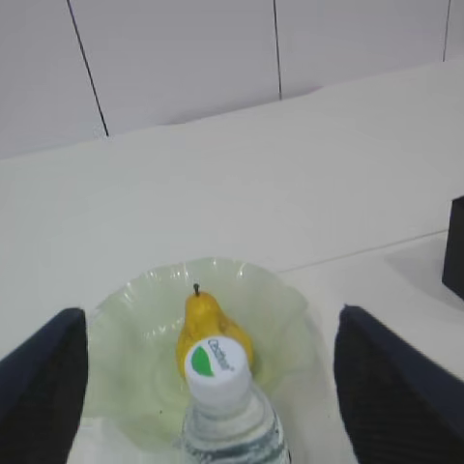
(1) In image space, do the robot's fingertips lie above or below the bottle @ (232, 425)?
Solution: Above
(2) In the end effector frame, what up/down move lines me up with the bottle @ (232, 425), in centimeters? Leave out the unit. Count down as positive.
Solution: +11
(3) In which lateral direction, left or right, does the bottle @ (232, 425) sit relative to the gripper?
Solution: right
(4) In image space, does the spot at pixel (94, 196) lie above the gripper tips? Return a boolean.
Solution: True
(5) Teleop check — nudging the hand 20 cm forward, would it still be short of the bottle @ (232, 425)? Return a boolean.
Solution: False
